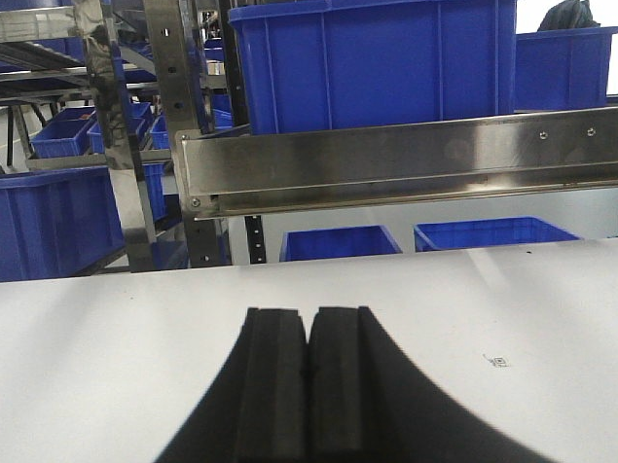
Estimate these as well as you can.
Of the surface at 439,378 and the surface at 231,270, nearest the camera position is the surface at 439,378.
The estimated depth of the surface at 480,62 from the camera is 58 cm.
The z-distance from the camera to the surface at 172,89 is 68 cm.
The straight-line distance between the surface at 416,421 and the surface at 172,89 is 68 cm.
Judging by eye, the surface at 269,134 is 59 cm from the camera.
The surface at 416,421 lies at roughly 7 cm from the camera.
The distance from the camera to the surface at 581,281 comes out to 56 cm.
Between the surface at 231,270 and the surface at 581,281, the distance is 43 cm.
